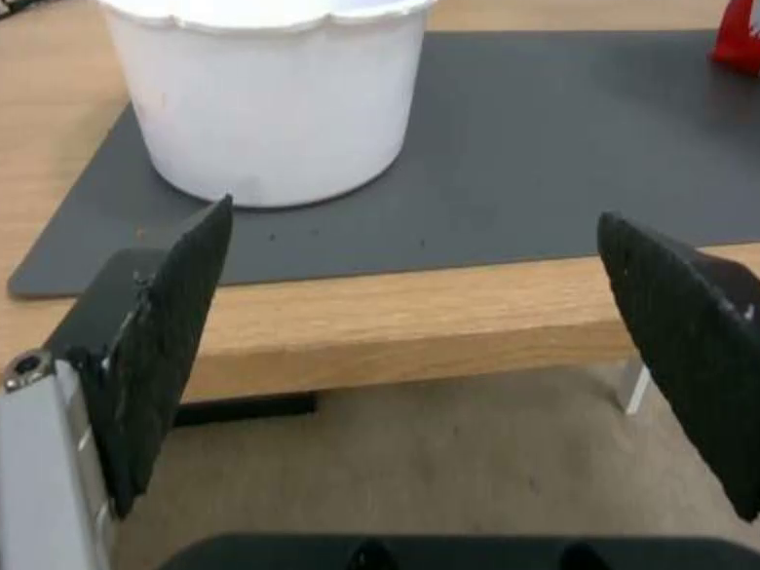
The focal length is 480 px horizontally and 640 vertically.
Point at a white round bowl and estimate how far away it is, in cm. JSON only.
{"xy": [268, 56], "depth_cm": 24.6}
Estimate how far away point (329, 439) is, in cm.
112.1
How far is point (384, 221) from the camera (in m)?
0.296
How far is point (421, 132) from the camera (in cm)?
38.7
